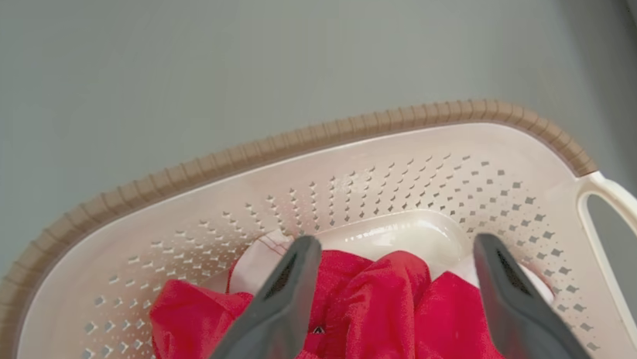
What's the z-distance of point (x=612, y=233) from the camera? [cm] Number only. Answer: 32.7
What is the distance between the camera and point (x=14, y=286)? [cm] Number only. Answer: 17.1
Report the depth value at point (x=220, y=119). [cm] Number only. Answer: 36.3
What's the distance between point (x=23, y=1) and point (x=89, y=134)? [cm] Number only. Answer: 14.9
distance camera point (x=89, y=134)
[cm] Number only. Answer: 35.7
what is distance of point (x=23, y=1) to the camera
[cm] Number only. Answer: 39.4
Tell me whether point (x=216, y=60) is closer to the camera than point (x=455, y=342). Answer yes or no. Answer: no
